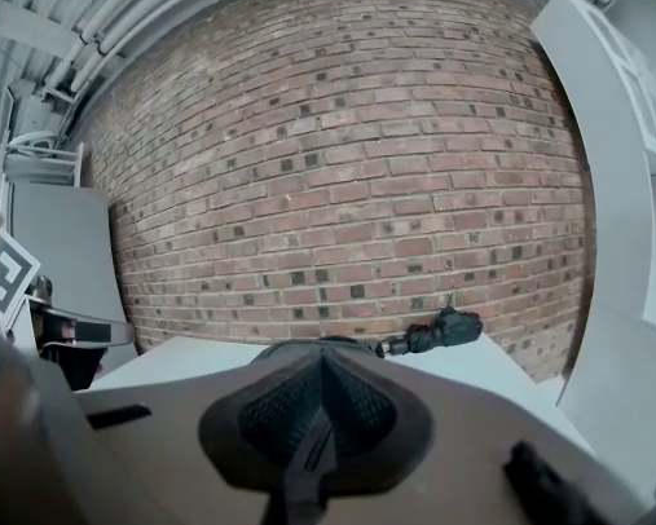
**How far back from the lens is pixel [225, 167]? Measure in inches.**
23.4

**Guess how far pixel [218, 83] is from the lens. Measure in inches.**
21.5

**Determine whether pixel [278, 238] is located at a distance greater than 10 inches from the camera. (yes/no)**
Yes.

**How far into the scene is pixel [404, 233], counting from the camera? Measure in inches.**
21.6

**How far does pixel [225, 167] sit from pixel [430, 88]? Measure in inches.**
29.3

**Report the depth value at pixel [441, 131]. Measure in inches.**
18.9

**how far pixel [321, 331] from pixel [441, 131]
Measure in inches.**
29.5

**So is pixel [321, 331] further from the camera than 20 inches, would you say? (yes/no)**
Yes.

